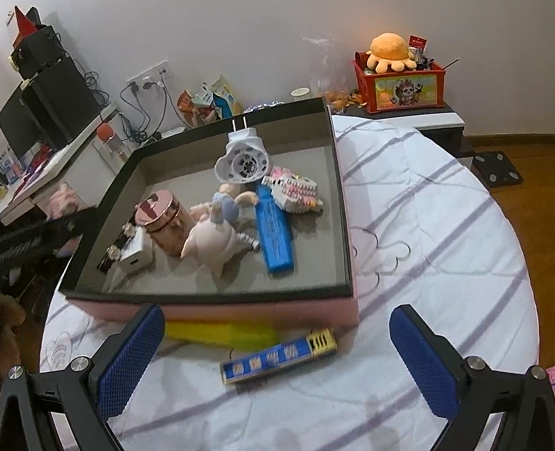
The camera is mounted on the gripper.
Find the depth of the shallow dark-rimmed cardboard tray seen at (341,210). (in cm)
roughly 17.5 centimeters
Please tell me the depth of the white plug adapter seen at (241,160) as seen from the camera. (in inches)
roughly 10.9 inches
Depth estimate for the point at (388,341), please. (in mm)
roughly 158 millimeters
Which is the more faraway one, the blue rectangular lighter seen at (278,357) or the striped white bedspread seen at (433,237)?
the striped white bedspread
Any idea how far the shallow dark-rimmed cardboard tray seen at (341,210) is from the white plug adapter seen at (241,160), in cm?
roughly 14.2 centimeters
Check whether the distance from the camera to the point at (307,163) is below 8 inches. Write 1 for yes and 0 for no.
0
